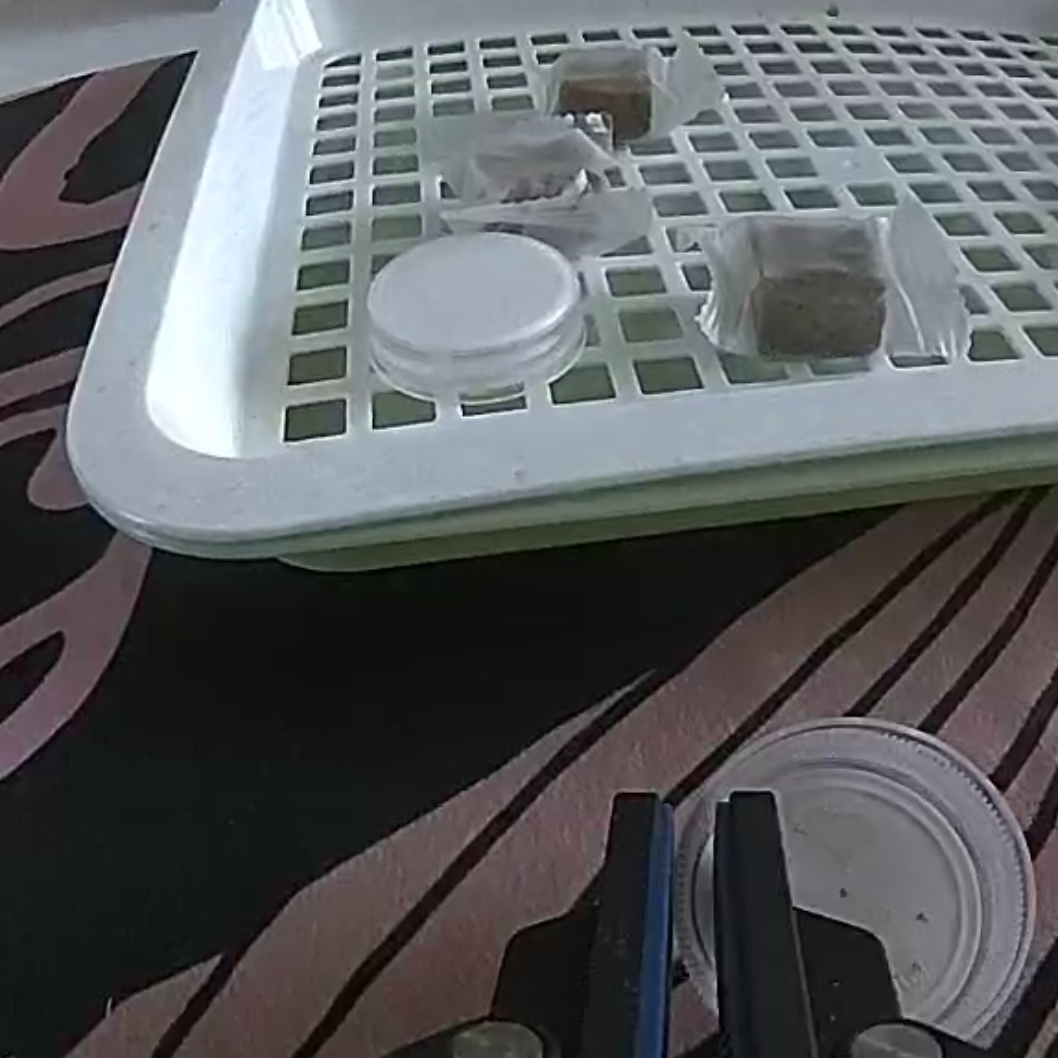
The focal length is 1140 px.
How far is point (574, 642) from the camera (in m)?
0.172
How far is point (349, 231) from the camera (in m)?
0.235
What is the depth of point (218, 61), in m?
0.247
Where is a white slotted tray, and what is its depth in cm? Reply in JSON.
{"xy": [955, 76], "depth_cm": 31.3}
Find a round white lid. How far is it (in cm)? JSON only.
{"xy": [465, 316], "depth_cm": 19.2}
